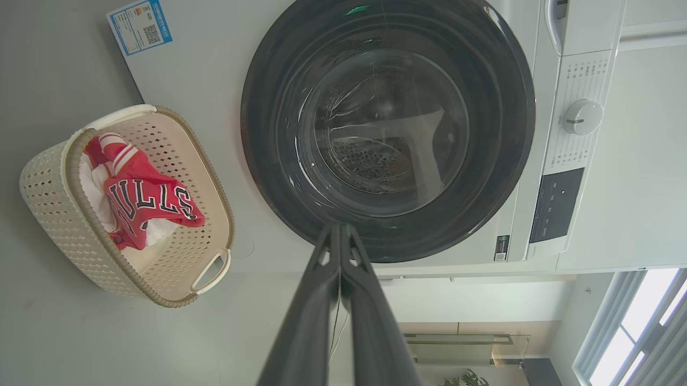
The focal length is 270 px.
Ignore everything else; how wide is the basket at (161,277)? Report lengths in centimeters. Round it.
23 centimeters
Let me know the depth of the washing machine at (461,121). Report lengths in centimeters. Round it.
40 centimeters
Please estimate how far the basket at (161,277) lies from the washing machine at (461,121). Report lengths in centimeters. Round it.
53 centimeters
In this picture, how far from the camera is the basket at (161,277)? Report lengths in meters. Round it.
0.41 meters
